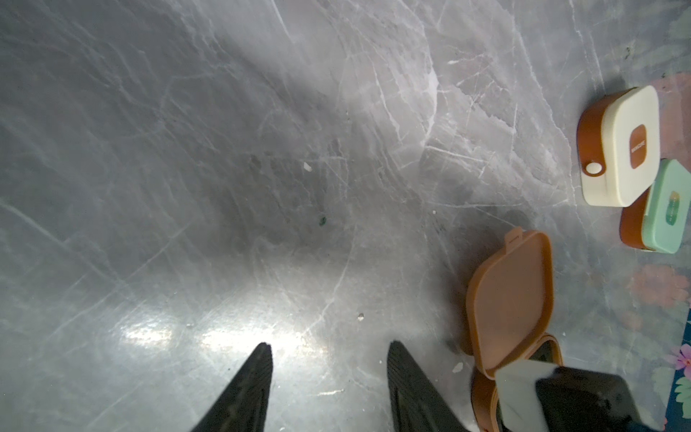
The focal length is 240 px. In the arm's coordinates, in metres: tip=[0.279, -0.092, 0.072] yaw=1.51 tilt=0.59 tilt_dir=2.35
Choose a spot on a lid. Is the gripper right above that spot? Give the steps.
Lid: at (509, 299)
Where the gripper would land: (294, 300)
Gap right in the image: about 0.193 m
Gap up in the image: about -0.023 m
Image right, in the arm's axes = (cos(yaw), sin(yaw)) = (cos(1.51), sin(1.51)) = (0.061, 0.998)
Image up, in the arm's axes = (-sin(yaw), cos(yaw)) = (-0.998, 0.061)
Move = gap right * image right + gap up * image up = 0.193 * (0.061, 0.998) + (-0.023) * (-0.998, 0.061) = (0.035, 0.191) m
Target = tip + move = (0.279, -0.092) + (0.035, 0.191) = (0.314, 0.099) m
Distance to move = sqrt(0.035^2 + 0.191^2) = 0.194 m
Lined up (within 0.02 m)? 0.194 >= 0.02, so no
